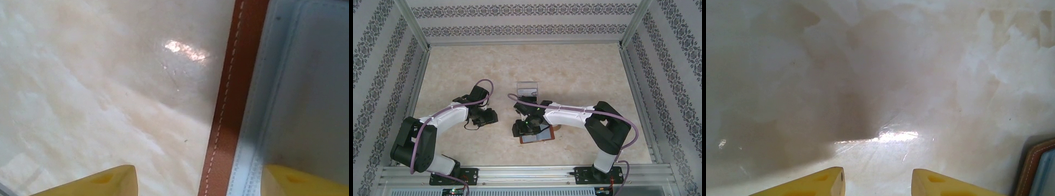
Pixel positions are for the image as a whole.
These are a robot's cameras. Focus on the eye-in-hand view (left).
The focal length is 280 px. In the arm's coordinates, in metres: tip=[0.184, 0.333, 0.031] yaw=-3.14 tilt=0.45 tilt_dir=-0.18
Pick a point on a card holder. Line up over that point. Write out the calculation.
Card holder: pixel (340, 83)
Where the gripper would land: (219, 148)
Gap right in the picture ≈ 0.037 m
Gap up in the picture ≈ 0.035 m
Picture right, in the arm's axes = (cos(yaw), sin(yaw)) = (cos(-3.14), sin(-3.14)) = (-1.000, -0.002)
Picture up, in the arm's axes = (-sin(yaw), cos(yaw)) = (0.002, -1.000)
Move = gap right × picture right + gap up × picture up = 0.037 × (-1.000, -0.002) + 0.035 × (0.002, -1.000) = (-0.037, -0.035) m
New position = tip + move = (0.184, 0.333) + (-0.037, -0.035) = (0.147, 0.298) m
Length of the move = √((-0.037)² + (-0.035)²) = 0.051 m
Lined up to begin with (within 0.02 m)? 0.051 ≥ 0.02, so no
